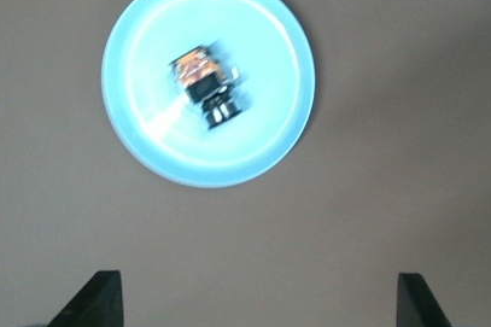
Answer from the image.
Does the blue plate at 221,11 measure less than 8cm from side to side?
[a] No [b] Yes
a
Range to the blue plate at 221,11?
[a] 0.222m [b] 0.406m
b
